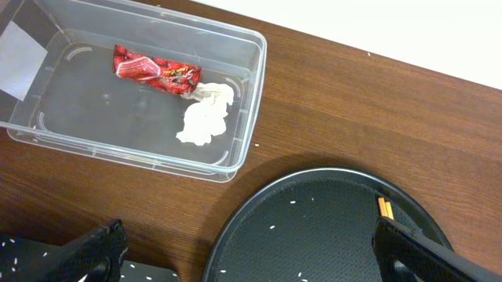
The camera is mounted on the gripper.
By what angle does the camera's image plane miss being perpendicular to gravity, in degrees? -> 19°
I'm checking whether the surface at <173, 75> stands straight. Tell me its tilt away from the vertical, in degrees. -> 86°
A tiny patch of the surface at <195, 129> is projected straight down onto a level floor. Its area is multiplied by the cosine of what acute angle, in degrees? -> 28°
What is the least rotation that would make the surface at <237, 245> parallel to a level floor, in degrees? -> 1°
